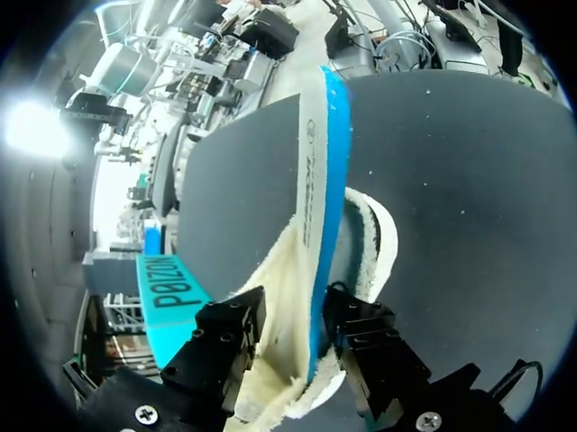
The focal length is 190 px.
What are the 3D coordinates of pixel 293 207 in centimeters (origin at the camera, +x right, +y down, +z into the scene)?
(0.0, -1.6, 21.3)

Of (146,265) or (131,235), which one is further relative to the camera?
(131,235)

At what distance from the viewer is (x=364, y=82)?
0.511 feet

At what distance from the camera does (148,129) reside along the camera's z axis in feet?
9.234

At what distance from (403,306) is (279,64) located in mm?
2201

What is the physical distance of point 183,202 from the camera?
0.550 meters

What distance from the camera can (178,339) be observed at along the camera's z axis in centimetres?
24.2

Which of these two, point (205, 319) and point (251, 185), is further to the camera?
point (251, 185)

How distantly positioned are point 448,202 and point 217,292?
1.245 ft

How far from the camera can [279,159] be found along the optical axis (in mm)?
236

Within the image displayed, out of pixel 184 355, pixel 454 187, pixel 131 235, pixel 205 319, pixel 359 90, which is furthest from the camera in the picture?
pixel 131 235

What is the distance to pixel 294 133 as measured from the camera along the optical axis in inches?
8.70

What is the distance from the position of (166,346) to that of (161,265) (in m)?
0.282

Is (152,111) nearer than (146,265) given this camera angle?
No

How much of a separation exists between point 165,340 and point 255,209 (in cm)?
28.0

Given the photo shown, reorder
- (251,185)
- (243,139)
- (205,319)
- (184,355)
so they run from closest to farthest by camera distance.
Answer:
(184,355), (205,319), (251,185), (243,139)

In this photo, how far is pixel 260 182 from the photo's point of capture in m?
0.260

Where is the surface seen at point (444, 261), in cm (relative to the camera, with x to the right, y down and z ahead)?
(11.1, 3.0, 10.6)

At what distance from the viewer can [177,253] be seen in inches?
22.56

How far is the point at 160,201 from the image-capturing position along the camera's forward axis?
1103 mm

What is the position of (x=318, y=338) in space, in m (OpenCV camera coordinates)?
(0.015, 0.072, 0.100)

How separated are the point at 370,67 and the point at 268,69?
1349mm

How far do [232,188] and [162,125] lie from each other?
14.348 ft
